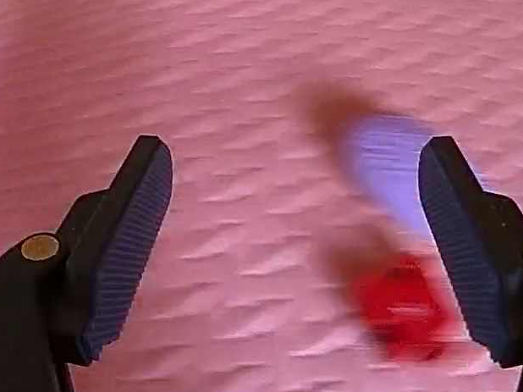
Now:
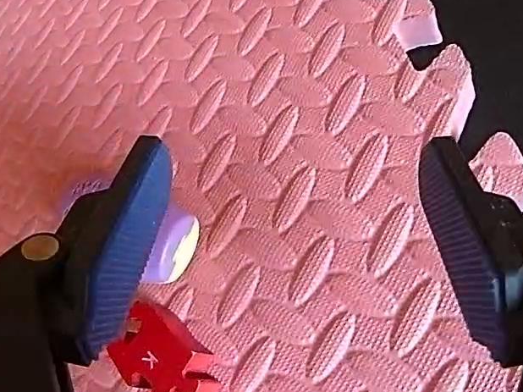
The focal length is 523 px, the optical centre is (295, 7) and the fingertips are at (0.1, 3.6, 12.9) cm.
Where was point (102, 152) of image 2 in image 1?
[330, 87]
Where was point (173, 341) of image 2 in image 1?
[427, 298]
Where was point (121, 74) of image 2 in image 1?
[370, 32]
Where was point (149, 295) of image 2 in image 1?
[412, 248]
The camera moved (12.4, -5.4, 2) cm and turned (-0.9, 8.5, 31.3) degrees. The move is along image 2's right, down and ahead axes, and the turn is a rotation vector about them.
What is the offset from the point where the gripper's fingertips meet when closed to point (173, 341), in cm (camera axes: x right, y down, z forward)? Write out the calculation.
In image 1: (427, 298)
Lens distortion: too large to triangulate
Depth by eye ≈ 16.3 cm
Right of the camera ≈ -4.6 cm
Down from the camera ≈ 12.5 cm
From the fingertips = (right, down, depth) - fingertips = (-4.6, 12.5, 16.3) - (0.1, 3.6, 12.9) = (-4.7, 8.9, 3.4) cm
Would closing now pinch that exact spot? no
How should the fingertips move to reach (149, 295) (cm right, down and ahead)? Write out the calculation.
In image 1: (412, 248)
Lens distortion: too large to triangulate
Depth by eye ≈ 19.6 cm
Right of the camera ≈ -6.3 cm
Down from the camera ≈ 12.6 cm
From the fingertips = (right, down, depth) - fingertips = (-6.3, 12.6, 19.6) - (0.1, 3.6, 12.9) = (-6.4, 9.0, 6.7) cm
Would closing now pinch that exact spot? no
